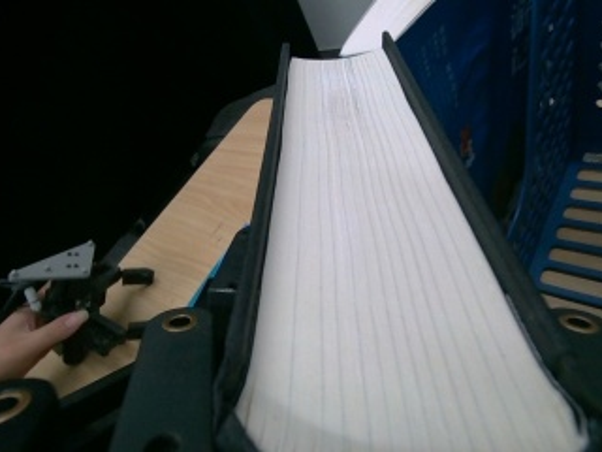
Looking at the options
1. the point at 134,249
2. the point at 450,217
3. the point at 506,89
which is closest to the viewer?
the point at 450,217

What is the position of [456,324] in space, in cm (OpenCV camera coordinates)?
(2.7, 1.7, 7.0)

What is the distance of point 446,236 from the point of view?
0.277ft

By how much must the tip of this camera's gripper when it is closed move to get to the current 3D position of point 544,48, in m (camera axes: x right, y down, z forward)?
(0.144, -0.121, 0.144)

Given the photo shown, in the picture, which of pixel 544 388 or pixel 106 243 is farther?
pixel 106 243

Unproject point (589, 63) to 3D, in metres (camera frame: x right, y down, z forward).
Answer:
(0.242, -0.136, 0.330)

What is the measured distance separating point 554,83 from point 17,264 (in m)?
1.572

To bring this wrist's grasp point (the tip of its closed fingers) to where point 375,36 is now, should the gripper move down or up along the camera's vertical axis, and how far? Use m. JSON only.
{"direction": "up", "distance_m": 0.105}

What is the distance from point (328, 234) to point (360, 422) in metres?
0.040

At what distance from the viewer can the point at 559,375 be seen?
5.9cm

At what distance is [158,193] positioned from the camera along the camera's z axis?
1.766 meters

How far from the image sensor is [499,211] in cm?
36.3

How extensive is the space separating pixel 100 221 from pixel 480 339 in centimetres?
170.2

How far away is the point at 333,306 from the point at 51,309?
495mm

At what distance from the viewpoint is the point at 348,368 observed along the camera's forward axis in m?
0.066

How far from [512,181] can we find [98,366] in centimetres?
52.5

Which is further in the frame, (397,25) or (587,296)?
(587,296)

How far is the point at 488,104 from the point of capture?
287 mm

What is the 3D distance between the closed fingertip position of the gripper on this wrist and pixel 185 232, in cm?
54.1

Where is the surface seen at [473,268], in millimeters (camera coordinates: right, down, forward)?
(33, 8, 78)

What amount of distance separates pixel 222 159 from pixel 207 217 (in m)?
0.135

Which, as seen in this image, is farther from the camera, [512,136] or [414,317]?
[512,136]

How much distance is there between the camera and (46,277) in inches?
18.01

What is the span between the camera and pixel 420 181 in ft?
0.327

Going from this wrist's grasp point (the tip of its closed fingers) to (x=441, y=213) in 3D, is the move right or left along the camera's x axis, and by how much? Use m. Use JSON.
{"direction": "right", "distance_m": 0.018}

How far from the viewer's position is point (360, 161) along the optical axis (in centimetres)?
11.7

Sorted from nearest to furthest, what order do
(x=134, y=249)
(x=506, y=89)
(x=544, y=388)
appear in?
(x=544, y=388) < (x=506, y=89) < (x=134, y=249)
